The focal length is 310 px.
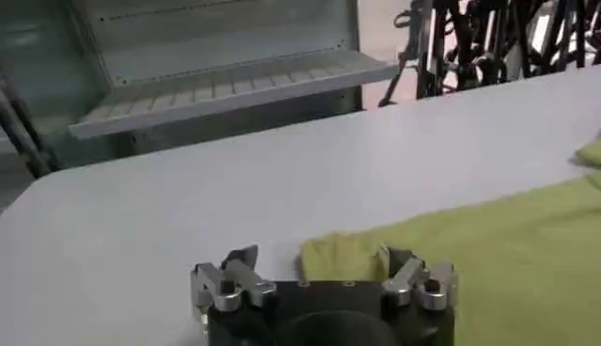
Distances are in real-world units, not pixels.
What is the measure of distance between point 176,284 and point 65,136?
75.4 centimetres

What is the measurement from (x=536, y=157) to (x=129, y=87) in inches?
44.53

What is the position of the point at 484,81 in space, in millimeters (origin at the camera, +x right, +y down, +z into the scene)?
(692, -361, 1165)

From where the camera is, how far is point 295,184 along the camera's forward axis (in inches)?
12.41

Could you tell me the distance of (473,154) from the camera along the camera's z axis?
1.068 ft

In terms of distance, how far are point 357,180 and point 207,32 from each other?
0.978 meters

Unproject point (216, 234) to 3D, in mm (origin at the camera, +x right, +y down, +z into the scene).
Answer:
(-72, 49, 263)

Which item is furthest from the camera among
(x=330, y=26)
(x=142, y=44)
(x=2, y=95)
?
(x=330, y=26)

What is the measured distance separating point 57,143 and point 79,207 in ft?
1.778

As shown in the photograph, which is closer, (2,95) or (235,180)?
(235,180)

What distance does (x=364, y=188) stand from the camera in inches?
11.67

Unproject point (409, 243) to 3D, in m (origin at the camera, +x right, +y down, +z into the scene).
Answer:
(0.080, 0.049, 0.229)

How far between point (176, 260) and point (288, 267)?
0.299ft

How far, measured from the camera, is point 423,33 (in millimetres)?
785

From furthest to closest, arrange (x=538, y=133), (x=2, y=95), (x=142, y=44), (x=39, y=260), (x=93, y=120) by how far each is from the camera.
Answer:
(x=142, y=44) > (x=93, y=120) > (x=2, y=95) > (x=538, y=133) > (x=39, y=260)

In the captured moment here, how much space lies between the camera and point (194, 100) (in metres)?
0.855

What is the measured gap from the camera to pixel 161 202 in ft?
1.036

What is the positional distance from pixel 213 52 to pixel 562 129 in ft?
3.404

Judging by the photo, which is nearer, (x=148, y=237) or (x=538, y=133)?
(x=148, y=237)

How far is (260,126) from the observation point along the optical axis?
4.063 ft

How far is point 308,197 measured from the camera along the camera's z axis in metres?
0.293

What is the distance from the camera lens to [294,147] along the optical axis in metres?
0.390
